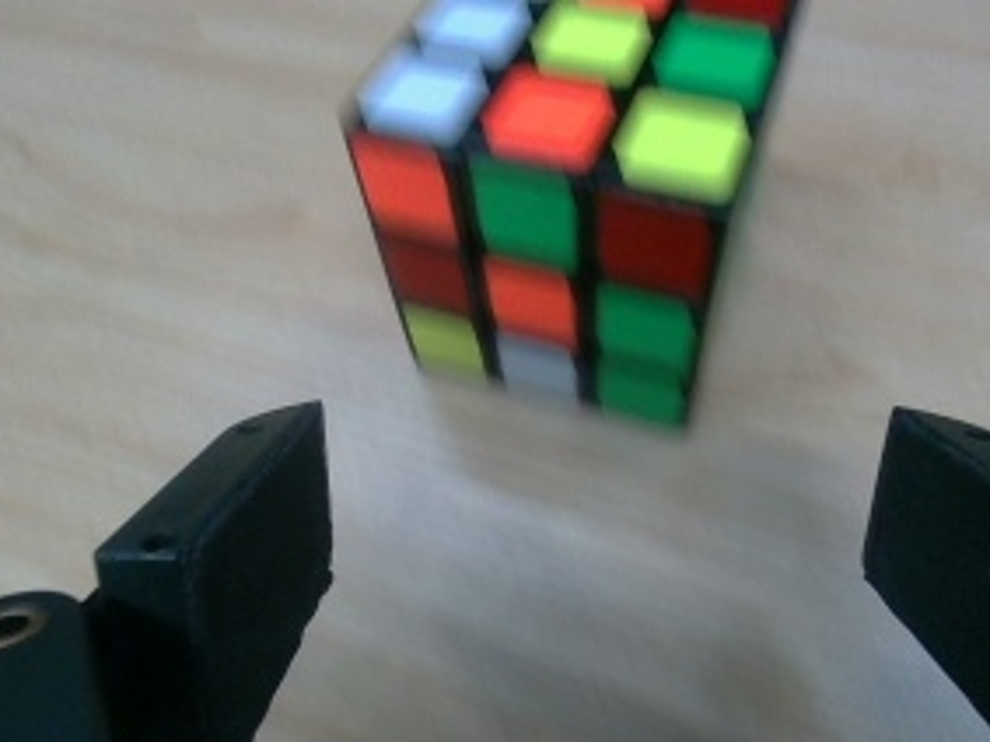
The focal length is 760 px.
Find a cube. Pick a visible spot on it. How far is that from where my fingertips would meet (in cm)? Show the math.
Where the fingertips would meet: at (583, 478), depth ≈ 11.2 cm
Cube: at (554, 225), depth ≈ 10.7 cm
Ahead = object depth - fingertip depth = 10.7 - 11.2 = -0.5 cm
Right of the fingertips ≈ -0.4 cm
Down from the fingertips ≈ -3.6 cm
Total distance = √(ahead² + right² + down²) = √((-0.5)² + (-0.4)² + (-3.6)²) = 3.7 cm
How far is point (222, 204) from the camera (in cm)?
18.2
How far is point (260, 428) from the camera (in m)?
0.079
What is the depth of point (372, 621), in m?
0.125
